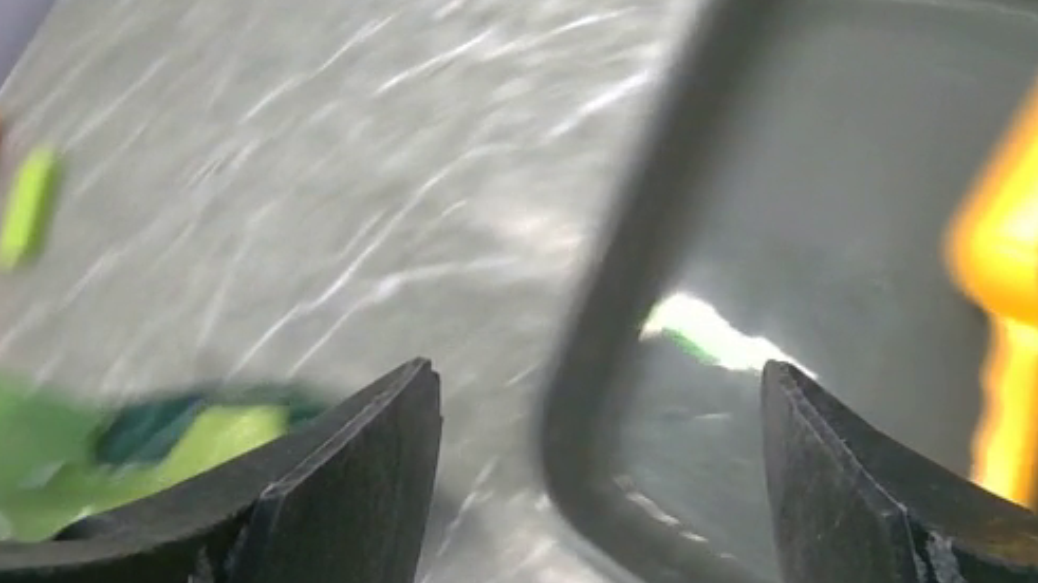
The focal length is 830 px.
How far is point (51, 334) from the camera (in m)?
0.554
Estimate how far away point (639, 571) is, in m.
0.363
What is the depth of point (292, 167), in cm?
53.2
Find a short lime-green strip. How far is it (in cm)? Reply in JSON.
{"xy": [34, 184], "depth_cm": 57.6}
